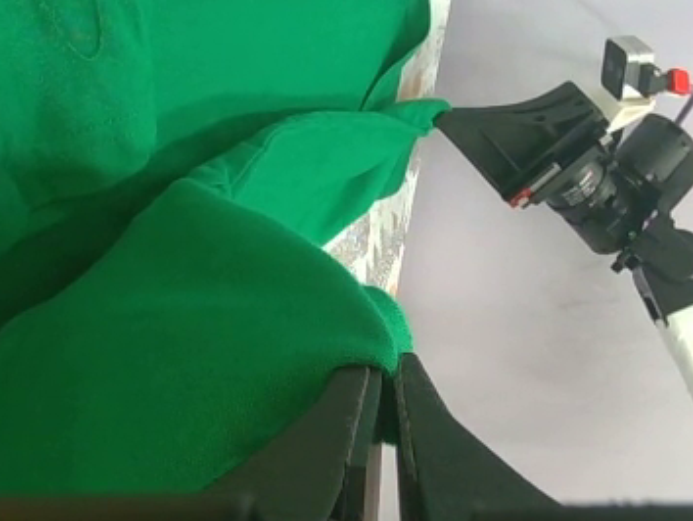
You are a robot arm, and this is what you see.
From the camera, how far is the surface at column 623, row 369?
0.823 m
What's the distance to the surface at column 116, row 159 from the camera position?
0.262 m
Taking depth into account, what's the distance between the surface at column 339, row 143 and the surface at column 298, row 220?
0.055 m
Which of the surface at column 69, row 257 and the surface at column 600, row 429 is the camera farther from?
the surface at column 600, row 429
